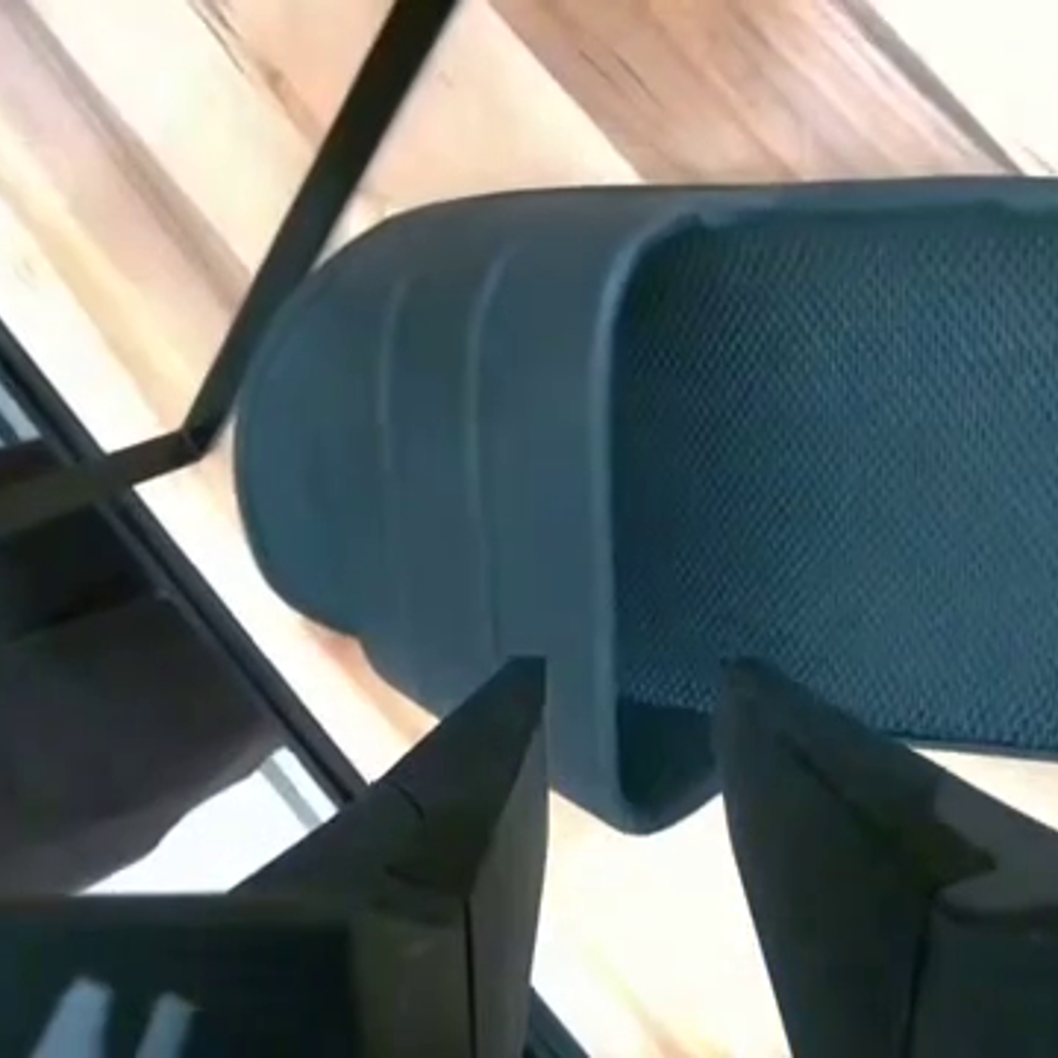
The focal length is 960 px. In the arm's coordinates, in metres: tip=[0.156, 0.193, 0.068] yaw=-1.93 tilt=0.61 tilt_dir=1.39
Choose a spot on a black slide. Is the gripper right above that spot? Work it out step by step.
Black slide: pixel (1006, 468)
Where the gripper would land: (827, 511)
Gap right in the picture ≈ 0.024 m
Gap up in the picture ≈ 0.011 m
Picture right, in the arm's axes = (cos(yaw), sin(yaw)) = (cos(-1.93), sin(-1.93)) = (-0.352, -0.936)
Picture up, in the arm's axes = (-sin(yaw), cos(yaw)) = (0.936, -0.352)
Move = gap right × picture right + gap up × picture up = 0.024 × (-0.352, -0.936) + 0.011 × (0.936, -0.352) = (0.002, -0.026) m
Goal = tip + move = (0.156, 0.193) + (0.002, -0.026) = (0.158, 0.167) m
Distance to move = √(0.002² + (-0.026)²) = 0.026 m
Lined up (within 0.02 m)? 0.026 ≥ 0.02, so no
